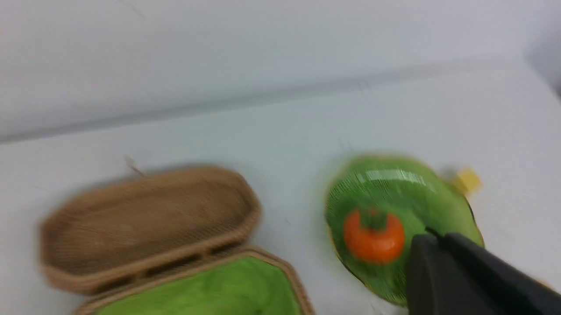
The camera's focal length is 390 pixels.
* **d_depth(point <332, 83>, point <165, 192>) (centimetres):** 23.5
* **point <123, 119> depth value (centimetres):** 69.0
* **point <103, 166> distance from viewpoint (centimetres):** 63.4
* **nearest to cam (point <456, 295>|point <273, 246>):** point <456, 295>
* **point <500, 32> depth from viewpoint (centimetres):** 85.5
